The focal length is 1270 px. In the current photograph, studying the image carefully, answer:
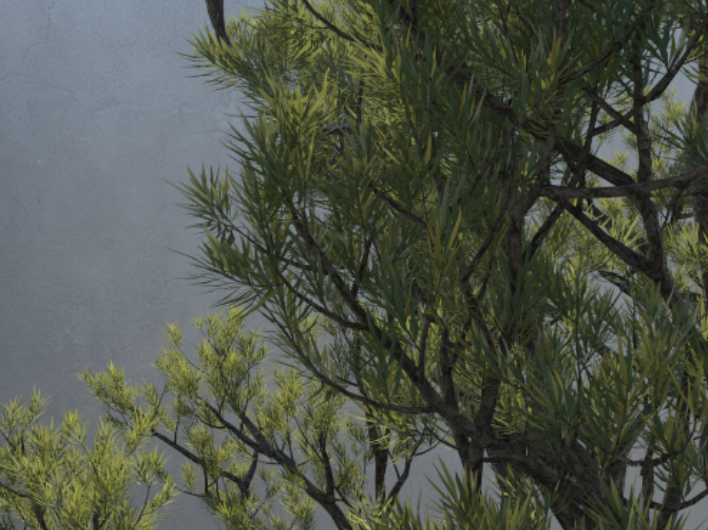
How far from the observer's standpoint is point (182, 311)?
176 inches

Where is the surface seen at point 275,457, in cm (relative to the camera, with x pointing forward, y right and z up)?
(181, -11, -28)

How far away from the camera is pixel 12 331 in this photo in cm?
428

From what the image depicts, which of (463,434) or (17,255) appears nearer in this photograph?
(463,434)

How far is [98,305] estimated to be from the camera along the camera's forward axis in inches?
172

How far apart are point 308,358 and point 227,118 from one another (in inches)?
156

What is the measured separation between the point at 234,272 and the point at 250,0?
13.5ft

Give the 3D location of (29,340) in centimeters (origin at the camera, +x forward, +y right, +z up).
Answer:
(429, -111, -26)

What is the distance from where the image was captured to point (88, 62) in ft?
14.5

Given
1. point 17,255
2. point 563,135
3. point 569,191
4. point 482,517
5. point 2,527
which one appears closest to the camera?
point 482,517

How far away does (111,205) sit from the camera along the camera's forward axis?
14.5 ft

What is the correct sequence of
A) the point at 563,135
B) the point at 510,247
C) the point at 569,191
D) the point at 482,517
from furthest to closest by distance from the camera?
the point at 563,135
the point at 510,247
the point at 569,191
the point at 482,517

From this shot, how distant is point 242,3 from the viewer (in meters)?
4.63

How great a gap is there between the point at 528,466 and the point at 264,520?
3.93 metres

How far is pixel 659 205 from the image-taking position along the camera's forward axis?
2628mm

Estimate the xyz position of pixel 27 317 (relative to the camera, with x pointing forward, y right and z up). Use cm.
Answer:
(430, -111, -18)

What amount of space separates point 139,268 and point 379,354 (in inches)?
152

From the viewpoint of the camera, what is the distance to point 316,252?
641mm

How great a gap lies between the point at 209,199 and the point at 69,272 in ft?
12.5

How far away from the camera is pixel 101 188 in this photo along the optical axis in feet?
14.5

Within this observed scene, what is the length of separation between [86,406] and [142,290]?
1.47 ft

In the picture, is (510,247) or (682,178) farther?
(510,247)

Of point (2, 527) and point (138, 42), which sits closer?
point (2, 527)
